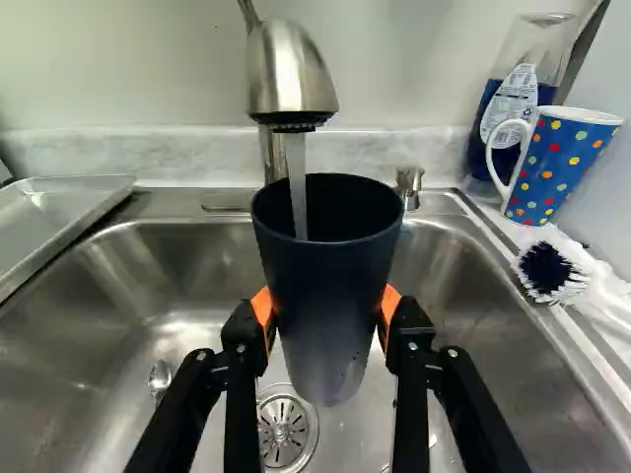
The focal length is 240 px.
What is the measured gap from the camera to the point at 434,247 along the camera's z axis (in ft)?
1.054

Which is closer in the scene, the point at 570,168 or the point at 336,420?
the point at 570,168

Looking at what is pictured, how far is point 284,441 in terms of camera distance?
0.305 metres

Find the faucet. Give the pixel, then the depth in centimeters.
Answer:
[288,74], 11.1 centimeters

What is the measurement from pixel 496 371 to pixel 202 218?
396mm

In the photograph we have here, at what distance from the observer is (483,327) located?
10.21 inches

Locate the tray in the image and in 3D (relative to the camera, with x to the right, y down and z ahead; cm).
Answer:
(59,211), at (-36.7, -4.9, 31.0)

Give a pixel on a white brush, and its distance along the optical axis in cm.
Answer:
[552,271], 19.9 cm

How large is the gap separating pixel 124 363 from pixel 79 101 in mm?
412

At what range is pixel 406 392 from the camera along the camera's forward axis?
0.098 meters

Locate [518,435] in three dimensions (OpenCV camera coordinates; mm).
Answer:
(175, 171, 202)

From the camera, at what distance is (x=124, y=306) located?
32.0 centimetres

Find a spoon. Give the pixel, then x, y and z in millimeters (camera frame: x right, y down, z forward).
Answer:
(160, 376), at (-246, 195, 341)

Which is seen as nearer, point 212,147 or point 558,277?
point 558,277

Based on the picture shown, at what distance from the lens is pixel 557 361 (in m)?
0.181

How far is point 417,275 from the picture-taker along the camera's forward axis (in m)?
0.348

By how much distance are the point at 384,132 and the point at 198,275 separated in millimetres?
375

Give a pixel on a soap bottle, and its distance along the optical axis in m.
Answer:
(513, 99), 0.297 m

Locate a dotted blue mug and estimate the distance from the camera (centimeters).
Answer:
(561,163), 25.7 centimeters

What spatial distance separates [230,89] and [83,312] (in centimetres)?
36.1

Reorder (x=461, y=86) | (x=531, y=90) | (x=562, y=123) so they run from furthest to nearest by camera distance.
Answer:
(x=461, y=86) → (x=531, y=90) → (x=562, y=123)

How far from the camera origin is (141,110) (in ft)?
1.205

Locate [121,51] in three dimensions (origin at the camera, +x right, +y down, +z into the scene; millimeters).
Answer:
(-292, -280, 320)
